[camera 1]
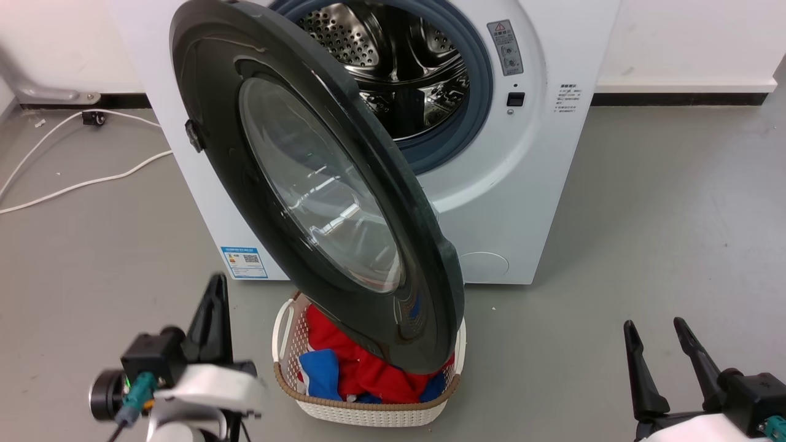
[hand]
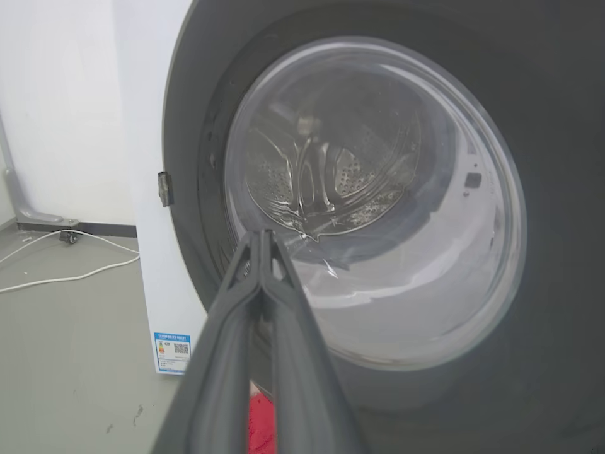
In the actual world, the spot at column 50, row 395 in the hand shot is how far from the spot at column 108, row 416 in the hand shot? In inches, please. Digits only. 5.5
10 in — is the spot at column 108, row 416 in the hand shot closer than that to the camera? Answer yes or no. no
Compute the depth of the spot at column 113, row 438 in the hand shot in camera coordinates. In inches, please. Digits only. 20.8
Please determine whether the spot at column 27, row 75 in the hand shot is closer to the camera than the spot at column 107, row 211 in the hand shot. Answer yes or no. yes
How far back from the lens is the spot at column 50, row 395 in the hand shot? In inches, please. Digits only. 22.7
